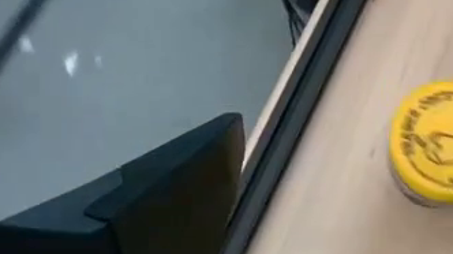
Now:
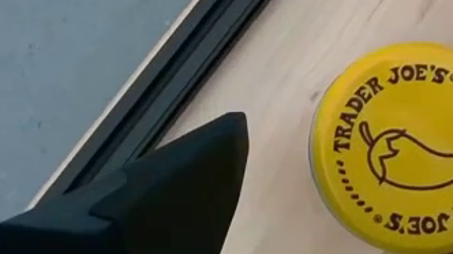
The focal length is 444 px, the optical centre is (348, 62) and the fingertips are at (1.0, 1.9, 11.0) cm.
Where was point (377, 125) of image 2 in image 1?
[424, 135]
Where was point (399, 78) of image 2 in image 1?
[428, 105]
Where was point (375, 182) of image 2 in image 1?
[435, 165]
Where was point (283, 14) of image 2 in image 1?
[336, 99]
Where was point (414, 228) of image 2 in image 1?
out of view
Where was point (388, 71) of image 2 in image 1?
[421, 104]
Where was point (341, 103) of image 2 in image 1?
[400, 128]
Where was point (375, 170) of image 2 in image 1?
[432, 159]
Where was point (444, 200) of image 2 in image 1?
out of view
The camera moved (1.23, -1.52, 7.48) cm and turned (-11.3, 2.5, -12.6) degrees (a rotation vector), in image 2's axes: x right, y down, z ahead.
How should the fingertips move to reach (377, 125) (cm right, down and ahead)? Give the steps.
Same point in image 1: (424, 135)
Lens distortion: small
With the camera's turn undone = (424, 135) rotated by (11.3, -2.5, 12.6) degrees = (395, 60)
Parallax in y = 60 - 125 = -65 px
Pixels from centre = 60 - 62 = -2 px
Depth = (focal length * move down - pixels from centre * move ahead) / parallax = (444 * (-1.52) - (-2) * 7.48) / (-65) = (-674.88 - (-14.96)) / (-65) = -659.92 / (-65) = 10.2 cm
Right of the camera = (x - centre x) * depth / focal length = (377 - 348) * 10.2 / 444 = 0.7 cm
Down from the camera = (y - centre y) * depth / focal length = (125 - 62) * 10.2 / 444 = 1.4 cm
From the fingertips = (right, down, depth) - fingertips = (0.7, 1.4, 10.2) - (1.0, 1.9, 11.0) = (-0.3, -0.5, -0.8) cm
Between the fingers? yes
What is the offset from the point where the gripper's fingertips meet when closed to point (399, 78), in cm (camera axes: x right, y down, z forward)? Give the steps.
Same point in image 1: (428, 105)
Lens distortion: small
With the camera's turn undone = (428, 105) rotated by (11.3, -2.5, 12.6) degrees = (406, 32)
Parallax in y = 32 - 78 = -46 px
Pixels from centre = 32 - 62 = -30 px
Depth = (focal length * move down - pixels from centre * move ahead) / parallax = (444 * (-1.52) - (-30) * 7.48) / (-46) = (-674.88 - (-224.4)) / (-46) = -450.48 / (-46) = 9.8 cm
Right of the camera = (x - centre x) * depth / focal length = (399 - 348) * 9.8 / 444 = 1.1 cm
Down from the camera = (y - centre y) * depth / focal length = (78 - 62) * 9.8 / 444 = 0.4 cm
From the fingertips = (right, down, depth) - fingertips = (1.1, 0.4, 9.8) - (1.0, 1.9, 11.0) = (0.1, -1.5, -1.2) cm
Between the fingers? no
